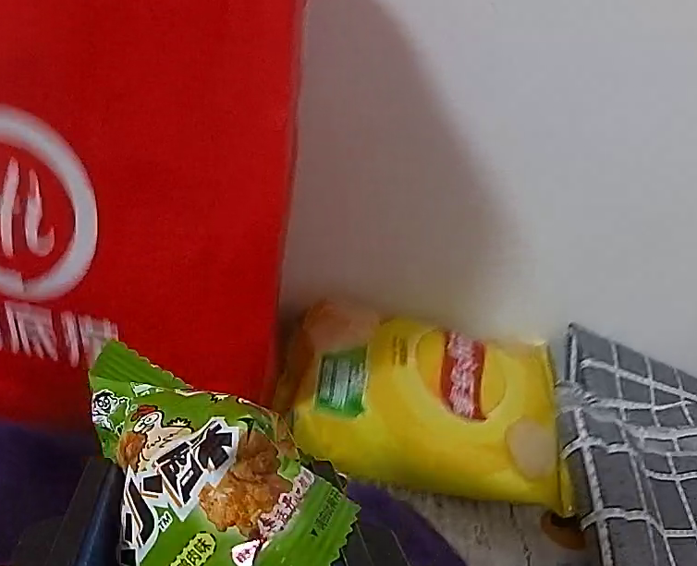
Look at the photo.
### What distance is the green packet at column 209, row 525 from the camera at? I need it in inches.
about 3.2 in

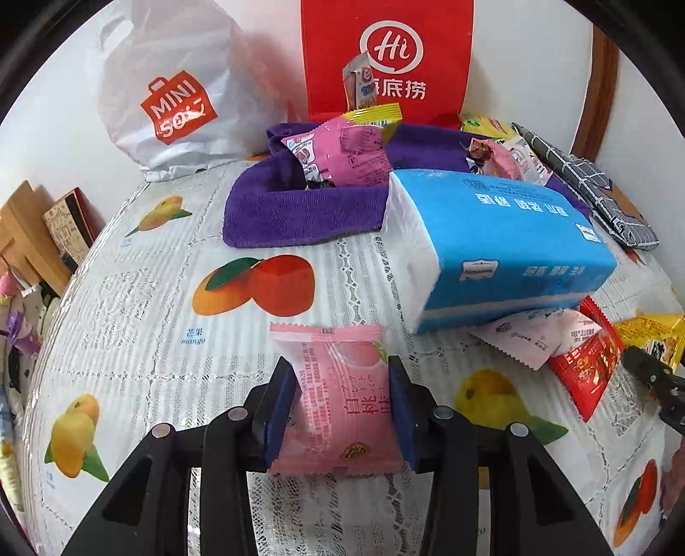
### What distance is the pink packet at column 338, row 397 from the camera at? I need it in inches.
about 3.7 in

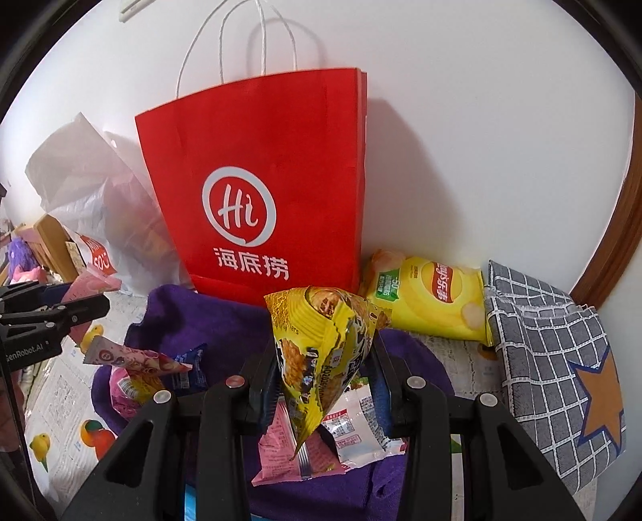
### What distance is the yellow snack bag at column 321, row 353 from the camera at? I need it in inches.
about 2.9 in

